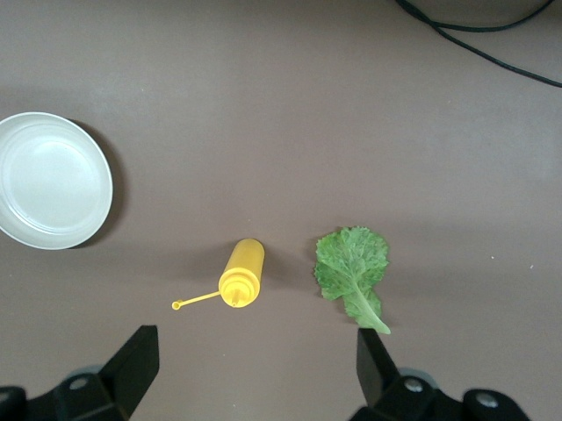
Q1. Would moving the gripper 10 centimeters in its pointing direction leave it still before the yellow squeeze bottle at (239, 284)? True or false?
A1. True

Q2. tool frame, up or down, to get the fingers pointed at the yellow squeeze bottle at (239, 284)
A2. Move the gripper down.

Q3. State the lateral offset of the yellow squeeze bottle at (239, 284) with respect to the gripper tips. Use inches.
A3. Best guess: 1.4 inches to the left.

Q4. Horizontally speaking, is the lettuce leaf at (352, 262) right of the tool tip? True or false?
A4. True

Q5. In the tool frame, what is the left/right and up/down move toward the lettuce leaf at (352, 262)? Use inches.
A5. Go 4.6 inches to the right and 2.2 inches down.

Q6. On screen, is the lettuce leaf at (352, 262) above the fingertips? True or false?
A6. True.

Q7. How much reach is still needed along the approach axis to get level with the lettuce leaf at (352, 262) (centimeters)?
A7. 33.4 centimeters more.

